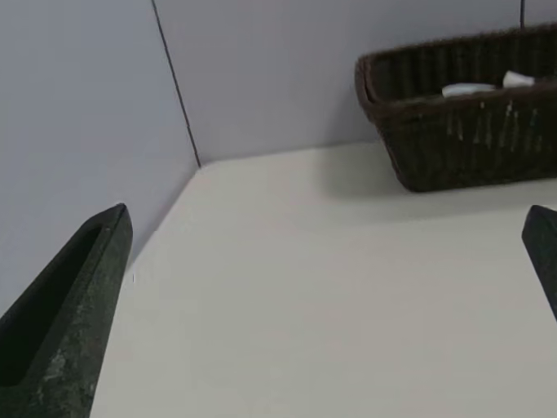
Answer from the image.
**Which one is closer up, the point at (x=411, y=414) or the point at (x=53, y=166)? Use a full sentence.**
For the point at (x=411, y=414) versus the point at (x=53, y=166), closer to the camera is the point at (x=411, y=414).

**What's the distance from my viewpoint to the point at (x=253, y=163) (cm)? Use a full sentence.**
The estimated depth of the point at (x=253, y=163) from the camera is 66.7 centimeters.

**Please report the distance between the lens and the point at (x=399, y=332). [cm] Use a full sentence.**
The range from the camera to the point at (x=399, y=332) is 34.4 centimeters.

